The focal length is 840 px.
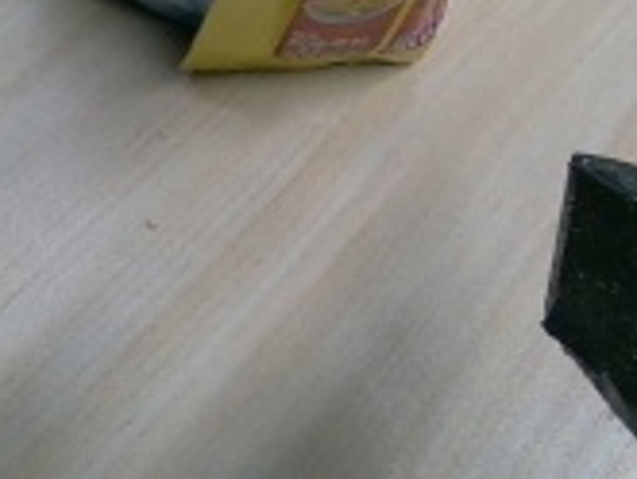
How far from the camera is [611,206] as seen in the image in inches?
3.65

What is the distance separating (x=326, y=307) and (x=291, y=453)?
2.4 cm

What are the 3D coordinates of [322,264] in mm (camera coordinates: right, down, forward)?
(0, 4, 139)

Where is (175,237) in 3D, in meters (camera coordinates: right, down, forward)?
(-0.023, 0.000, 0.134)

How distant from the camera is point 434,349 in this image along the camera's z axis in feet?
0.450

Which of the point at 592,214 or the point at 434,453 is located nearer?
the point at 592,214

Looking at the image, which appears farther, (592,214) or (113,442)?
(113,442)

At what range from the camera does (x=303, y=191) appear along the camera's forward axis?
0.144 meters

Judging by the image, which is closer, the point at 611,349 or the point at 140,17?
the point at 611,349

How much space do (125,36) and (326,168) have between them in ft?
0.144

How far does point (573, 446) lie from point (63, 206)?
0.086 m

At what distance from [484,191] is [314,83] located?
0.035m

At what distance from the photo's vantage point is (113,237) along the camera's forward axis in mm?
132

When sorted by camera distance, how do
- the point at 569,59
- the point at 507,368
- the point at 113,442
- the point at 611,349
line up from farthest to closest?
the point at 569,59
the point at 507,368
the point at 113,442
the point at 611,349

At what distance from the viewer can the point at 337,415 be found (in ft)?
0.423

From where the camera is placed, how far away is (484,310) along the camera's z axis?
0.142 metres

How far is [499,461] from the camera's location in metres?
0.132

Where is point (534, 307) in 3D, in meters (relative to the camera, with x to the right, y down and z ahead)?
(0.034, 0.010, 0.145)

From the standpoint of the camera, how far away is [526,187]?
15.5 centimetres

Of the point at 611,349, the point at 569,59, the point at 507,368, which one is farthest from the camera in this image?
the point at 569,59

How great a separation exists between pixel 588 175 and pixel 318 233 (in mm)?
54

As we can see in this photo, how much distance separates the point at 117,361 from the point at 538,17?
0.360 ft

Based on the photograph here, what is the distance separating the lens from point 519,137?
0.160 meters
